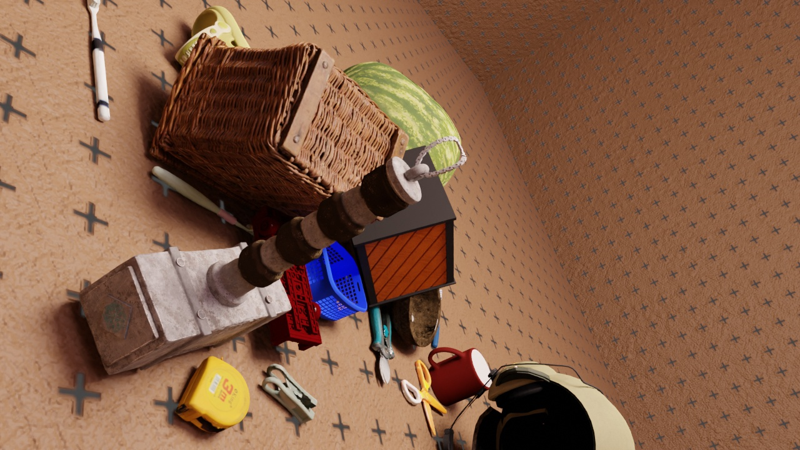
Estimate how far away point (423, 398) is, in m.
0.903
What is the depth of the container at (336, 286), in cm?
75.9
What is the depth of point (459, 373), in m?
0.933
